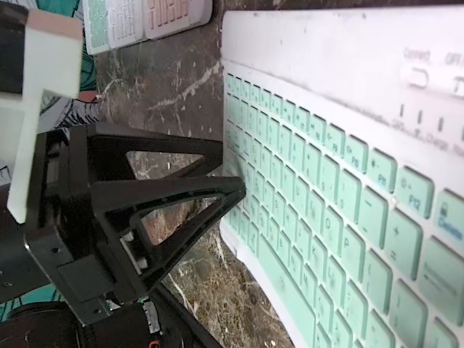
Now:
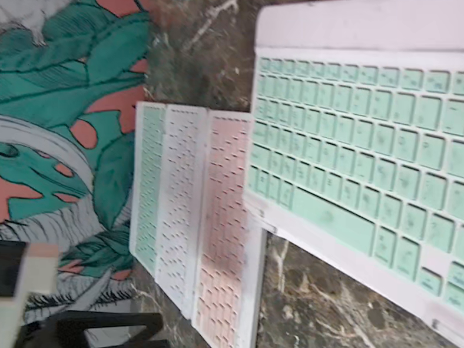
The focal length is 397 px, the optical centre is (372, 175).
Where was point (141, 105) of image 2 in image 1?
out of view
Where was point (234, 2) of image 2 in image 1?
out of view
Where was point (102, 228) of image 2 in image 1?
hidden
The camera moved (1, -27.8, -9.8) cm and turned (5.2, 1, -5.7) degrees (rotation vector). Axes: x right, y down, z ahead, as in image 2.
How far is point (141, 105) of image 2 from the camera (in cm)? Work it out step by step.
Same point in image 1: out of view, so can't triangulate
Estimated depth ≈ 65.7 cm
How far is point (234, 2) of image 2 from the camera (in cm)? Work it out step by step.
Same point in image 1: out of view, so can't triangulate
Estimated depth ≈ 43.8 cm
